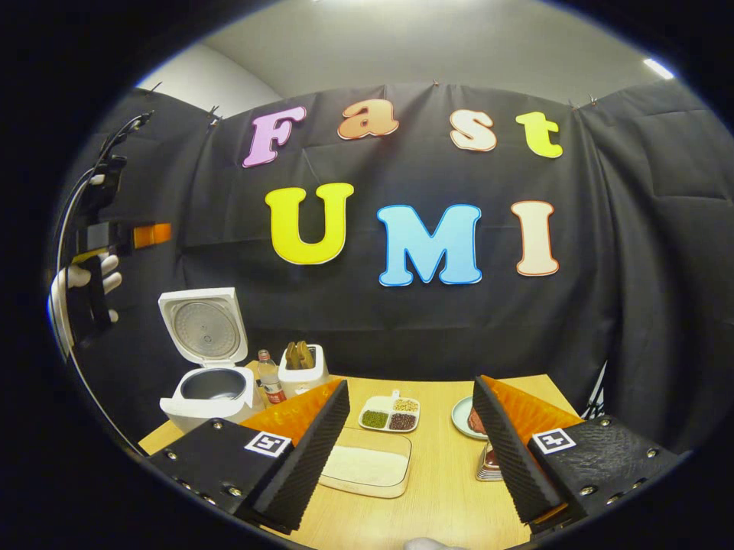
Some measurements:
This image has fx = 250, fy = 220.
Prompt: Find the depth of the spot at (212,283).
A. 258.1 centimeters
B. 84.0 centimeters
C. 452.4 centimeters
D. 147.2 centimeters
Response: B

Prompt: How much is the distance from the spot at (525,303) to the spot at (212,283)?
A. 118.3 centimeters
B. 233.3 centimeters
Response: A

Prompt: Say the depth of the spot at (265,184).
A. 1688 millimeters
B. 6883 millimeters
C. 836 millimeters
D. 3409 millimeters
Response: C

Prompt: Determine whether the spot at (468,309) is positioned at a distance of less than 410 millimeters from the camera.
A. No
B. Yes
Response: A

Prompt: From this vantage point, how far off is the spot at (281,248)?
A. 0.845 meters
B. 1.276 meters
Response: A

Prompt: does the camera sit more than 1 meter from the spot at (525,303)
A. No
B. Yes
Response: A

